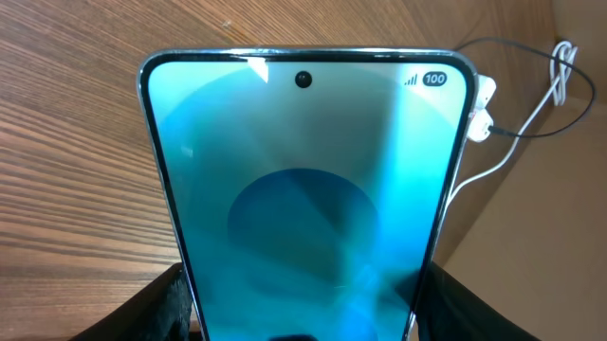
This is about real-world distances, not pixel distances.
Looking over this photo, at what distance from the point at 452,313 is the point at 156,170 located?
0.284 meters

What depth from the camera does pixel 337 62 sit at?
0.209 ft

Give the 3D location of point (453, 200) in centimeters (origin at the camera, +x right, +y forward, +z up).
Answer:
(34.1, 69.9, -6.7)

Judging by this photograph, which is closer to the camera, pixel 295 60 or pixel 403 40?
pixel 295 60

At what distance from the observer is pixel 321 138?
0.070m

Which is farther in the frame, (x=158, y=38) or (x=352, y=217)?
(x=158, y=38)

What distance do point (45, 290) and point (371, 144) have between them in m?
0.350

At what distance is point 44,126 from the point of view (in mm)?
228

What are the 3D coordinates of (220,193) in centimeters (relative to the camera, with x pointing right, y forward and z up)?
(-2.1, 7.6, -0.6)

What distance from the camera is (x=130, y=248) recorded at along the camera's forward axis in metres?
0.310

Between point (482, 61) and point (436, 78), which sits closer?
point (436, 78)

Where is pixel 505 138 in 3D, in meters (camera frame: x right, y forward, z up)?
(0.470, 0.711, 0.076)

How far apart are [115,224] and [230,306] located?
9.94 inches

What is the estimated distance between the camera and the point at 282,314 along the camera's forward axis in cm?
9.6

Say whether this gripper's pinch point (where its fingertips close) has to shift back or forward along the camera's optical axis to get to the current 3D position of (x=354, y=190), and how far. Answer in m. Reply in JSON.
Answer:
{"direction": "back", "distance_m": 0.019}

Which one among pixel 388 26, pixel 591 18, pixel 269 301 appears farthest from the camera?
pixel 591 18

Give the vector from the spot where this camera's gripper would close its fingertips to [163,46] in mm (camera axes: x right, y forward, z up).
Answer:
(-114, 154, 135)

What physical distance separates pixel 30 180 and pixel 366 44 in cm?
35.1

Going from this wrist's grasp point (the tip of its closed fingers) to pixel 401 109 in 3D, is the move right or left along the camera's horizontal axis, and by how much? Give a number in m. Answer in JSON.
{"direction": "right", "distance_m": 0.022}

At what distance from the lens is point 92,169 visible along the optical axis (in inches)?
10.19

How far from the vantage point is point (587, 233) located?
686 millimetres

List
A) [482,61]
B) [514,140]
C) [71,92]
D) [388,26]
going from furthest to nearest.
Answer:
[514,140], [482,61], [388,26], [71,92]

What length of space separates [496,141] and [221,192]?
76.3 cm

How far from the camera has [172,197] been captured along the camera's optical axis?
7.7 centimetres

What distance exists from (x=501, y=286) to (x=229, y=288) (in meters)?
0.887

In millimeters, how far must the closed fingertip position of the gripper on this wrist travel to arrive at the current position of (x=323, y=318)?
15

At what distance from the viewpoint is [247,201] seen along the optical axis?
0.078 metres
